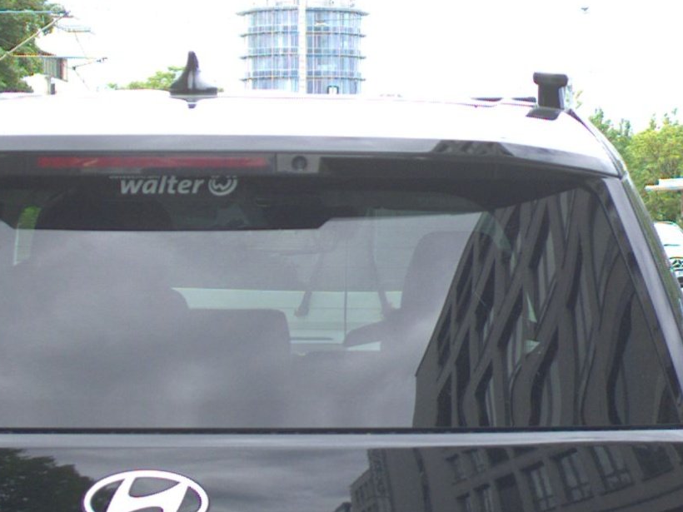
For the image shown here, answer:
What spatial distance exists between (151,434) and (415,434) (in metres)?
0.39

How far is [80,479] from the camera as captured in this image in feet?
12.3

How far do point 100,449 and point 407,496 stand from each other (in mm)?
450

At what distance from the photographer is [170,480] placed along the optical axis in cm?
373

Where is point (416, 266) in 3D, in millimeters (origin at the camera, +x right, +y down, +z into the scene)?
(102, 15, 3861)

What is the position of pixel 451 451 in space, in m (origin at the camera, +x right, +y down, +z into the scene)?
(0.15, 0.26, 3.79)

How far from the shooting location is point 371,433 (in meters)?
3.87

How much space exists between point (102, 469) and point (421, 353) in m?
0.45

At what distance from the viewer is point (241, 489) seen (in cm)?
374

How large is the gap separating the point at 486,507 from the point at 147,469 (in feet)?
1.50

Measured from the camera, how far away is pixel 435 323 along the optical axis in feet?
12.7

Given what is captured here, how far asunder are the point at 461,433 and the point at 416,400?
76 mm

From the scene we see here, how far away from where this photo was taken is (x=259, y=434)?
3911 mm

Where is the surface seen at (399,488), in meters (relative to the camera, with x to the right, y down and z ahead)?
(0.08, 0.30, 3.75)

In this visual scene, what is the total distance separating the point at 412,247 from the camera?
392cm

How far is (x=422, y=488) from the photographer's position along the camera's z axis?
3745 mm

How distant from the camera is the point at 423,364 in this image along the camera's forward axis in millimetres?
4374

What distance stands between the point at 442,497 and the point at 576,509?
18 centimetres
